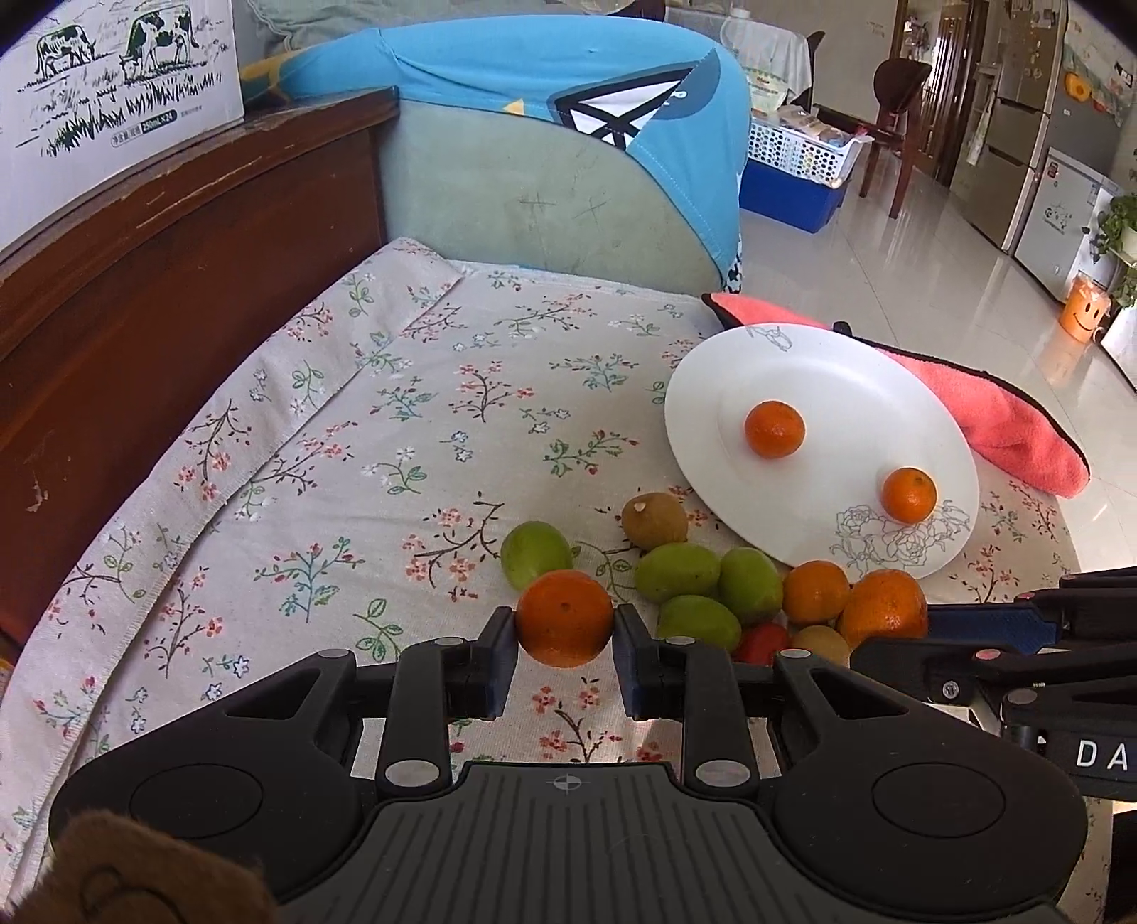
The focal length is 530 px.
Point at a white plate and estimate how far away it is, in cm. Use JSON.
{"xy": [807, 505], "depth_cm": 26.6}
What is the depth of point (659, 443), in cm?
30.2
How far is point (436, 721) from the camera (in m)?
0.075
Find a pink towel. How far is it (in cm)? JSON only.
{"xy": [1004, 425], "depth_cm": 30.0}
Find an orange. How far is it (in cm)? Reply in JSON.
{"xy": [562, 620], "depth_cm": 14.3}
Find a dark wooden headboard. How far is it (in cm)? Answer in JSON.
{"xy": [151, 296], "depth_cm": 20.3}
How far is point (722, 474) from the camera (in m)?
0.274
